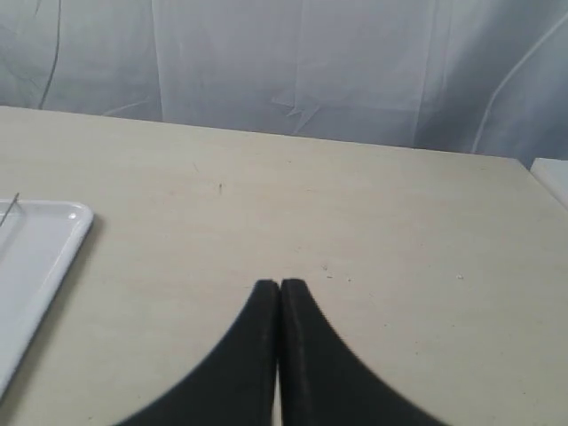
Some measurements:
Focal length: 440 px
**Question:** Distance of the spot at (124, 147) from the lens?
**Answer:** 59.6 cm

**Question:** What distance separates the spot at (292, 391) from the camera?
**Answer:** 7.2 cm

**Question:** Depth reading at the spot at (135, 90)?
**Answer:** 78.4 cm

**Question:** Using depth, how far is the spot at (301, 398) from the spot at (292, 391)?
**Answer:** 0.7 cm

